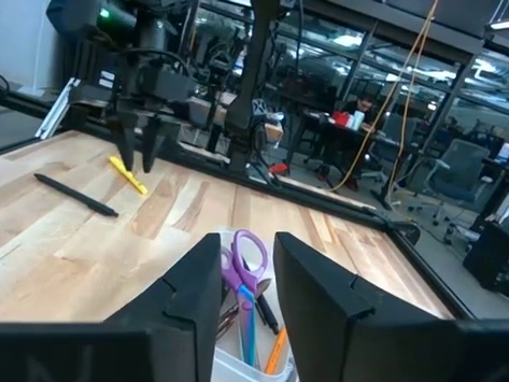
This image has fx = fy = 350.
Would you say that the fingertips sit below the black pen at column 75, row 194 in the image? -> yes
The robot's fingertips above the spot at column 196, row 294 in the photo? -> yes
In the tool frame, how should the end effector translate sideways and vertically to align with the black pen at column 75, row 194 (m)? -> 0.215 left; 0.117 down
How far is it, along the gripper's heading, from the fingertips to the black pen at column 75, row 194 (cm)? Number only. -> 35.6
